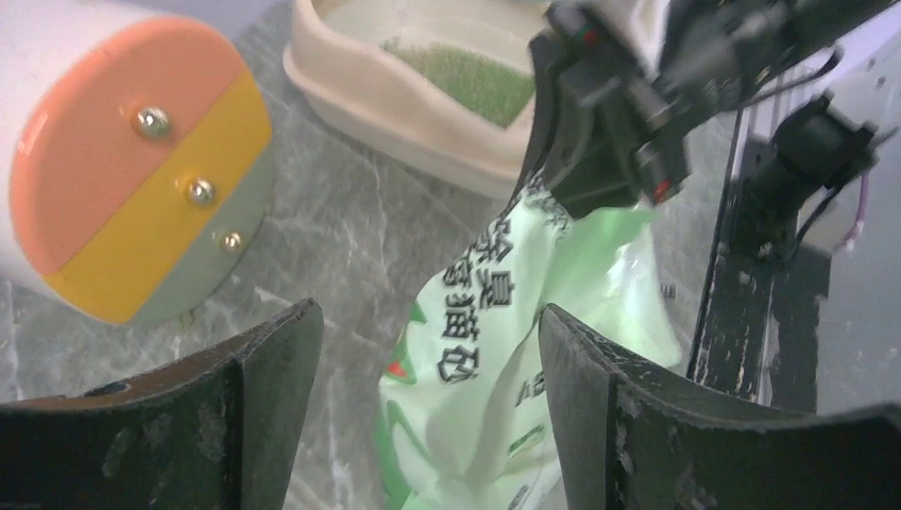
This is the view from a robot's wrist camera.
Find the depth of the green printed litter bag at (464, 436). Give it in centimeters. Tell me briefly. Somewhere near 24.0 cm.
Compute the lateral displacement of the green printed litter bag from the center of the fingertips. Give it in centimeters. Tell me briefly. That's 1.4 cm right.
